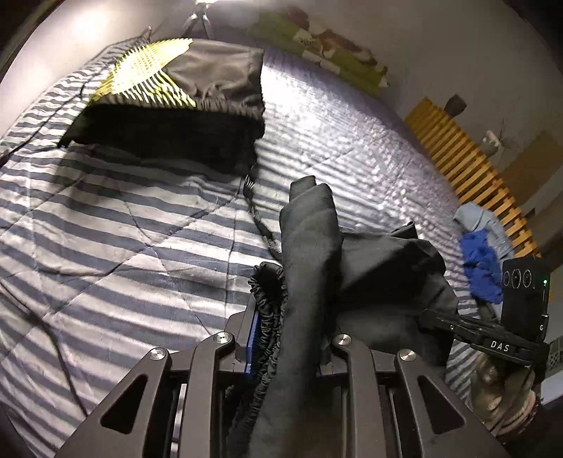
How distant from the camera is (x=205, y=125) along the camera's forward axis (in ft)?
0.64

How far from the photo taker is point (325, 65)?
3.525ft

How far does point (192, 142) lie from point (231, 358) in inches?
7.91

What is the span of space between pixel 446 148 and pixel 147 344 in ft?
5.21

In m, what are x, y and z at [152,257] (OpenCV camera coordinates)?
(-0.098, 0.015, 0.144)

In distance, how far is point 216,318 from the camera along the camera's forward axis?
0.14m

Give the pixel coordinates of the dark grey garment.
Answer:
(310,254)

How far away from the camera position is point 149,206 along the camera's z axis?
6.30 inches

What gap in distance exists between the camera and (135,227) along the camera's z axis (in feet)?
0.48

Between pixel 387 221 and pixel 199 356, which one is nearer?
pixel 199 356

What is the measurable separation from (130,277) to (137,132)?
141 millimetres

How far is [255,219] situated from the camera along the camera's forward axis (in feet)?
0.67

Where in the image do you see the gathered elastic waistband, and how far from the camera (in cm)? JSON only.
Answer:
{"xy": [267, 299], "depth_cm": 10.4}

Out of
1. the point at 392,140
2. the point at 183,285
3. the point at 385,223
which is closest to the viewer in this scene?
the point at 183,285

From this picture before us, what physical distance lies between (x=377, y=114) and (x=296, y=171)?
831mm

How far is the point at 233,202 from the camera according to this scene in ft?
0.66

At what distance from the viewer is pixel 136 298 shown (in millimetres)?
124

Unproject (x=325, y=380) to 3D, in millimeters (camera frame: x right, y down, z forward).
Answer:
(15, 50, 63)

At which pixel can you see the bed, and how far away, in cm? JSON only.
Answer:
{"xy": [147, 246], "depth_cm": 14.6}

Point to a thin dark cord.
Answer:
[253,211]

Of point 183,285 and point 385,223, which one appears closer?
point 183,285
